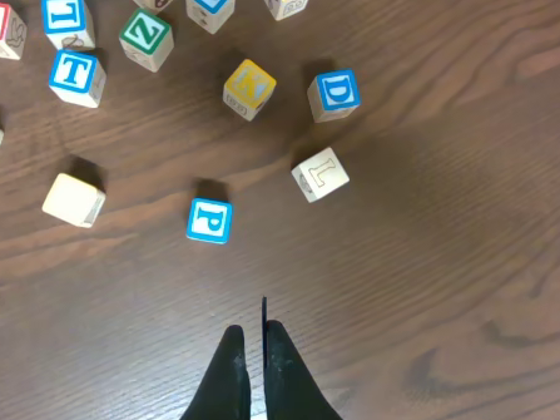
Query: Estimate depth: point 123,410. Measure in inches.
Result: Approx. 11.8 inches
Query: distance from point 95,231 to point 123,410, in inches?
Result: Approx. 5.5 inches
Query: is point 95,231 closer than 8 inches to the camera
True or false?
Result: False
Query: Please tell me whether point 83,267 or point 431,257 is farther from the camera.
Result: Point 431,257
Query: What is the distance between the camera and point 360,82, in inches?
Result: Approx. 14.5 inches
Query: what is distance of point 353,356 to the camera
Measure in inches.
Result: Approx. 13.4 inches
